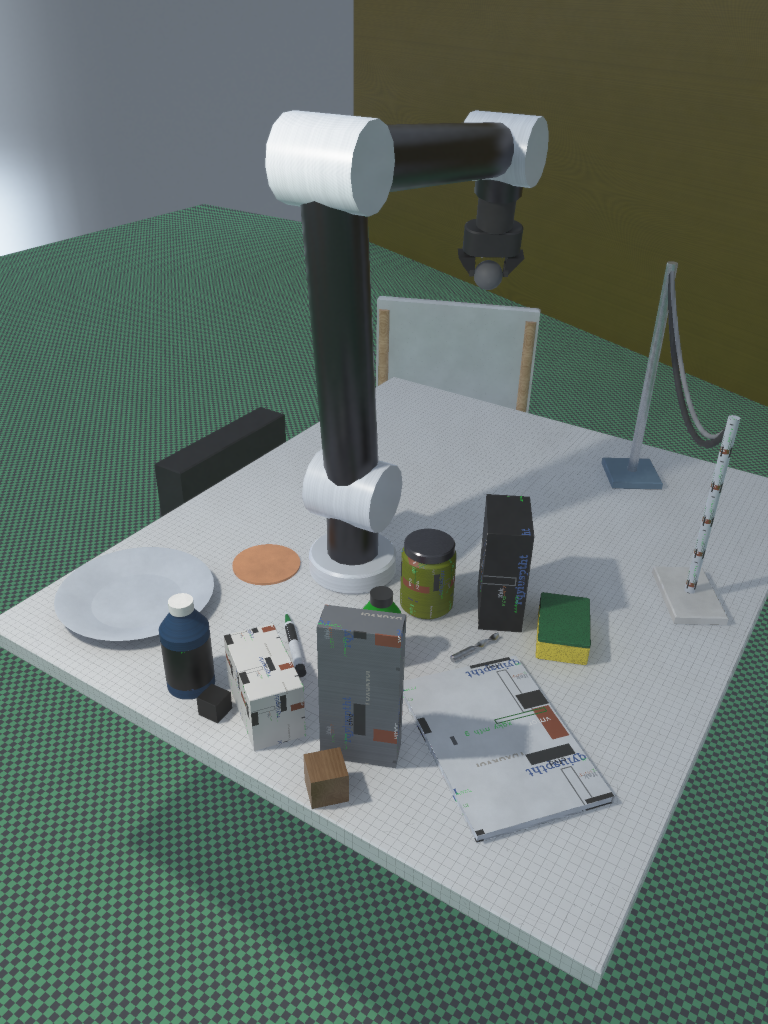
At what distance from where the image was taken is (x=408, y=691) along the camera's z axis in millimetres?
1091

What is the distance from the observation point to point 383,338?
7.473 ft

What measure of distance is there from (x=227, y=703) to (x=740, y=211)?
3389 mm

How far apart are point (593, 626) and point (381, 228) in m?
5.019

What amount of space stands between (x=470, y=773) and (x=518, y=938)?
185 millimetres

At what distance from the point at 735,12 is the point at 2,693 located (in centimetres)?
357.4

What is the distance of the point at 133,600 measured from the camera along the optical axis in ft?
4.105

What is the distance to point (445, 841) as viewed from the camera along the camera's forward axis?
917mm

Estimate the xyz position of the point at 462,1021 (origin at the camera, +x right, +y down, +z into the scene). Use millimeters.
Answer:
(138, 896, 1515)

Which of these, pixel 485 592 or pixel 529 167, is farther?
pixel 529 167

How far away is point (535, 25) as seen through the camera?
4.218 meters

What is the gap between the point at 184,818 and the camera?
1867 millimetres

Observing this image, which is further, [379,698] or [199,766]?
[199,766]

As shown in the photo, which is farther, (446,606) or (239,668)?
(446,606)

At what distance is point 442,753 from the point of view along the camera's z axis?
1005 mm

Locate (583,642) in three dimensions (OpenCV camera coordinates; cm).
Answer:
(26.4, 17.3, 114.2)

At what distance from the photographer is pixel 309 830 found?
1847 mm

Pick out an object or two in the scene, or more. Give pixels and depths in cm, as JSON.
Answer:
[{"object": "box", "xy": [265, 686], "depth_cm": 99.5}, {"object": "coaster", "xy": [266, 564], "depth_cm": 133.4}]
